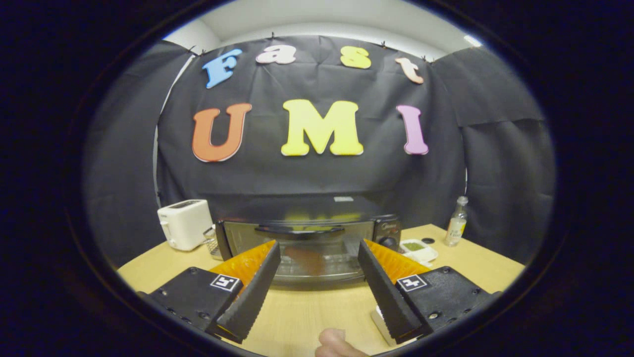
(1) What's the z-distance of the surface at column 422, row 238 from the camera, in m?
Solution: 0.481 m
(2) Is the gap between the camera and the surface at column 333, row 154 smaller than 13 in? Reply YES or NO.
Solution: NO
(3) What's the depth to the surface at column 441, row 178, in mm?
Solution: 714 mm
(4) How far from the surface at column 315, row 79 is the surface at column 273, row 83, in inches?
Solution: 8.5 in
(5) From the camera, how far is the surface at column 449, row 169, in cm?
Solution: 71.2 cm
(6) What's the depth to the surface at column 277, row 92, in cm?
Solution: 63.0 cm
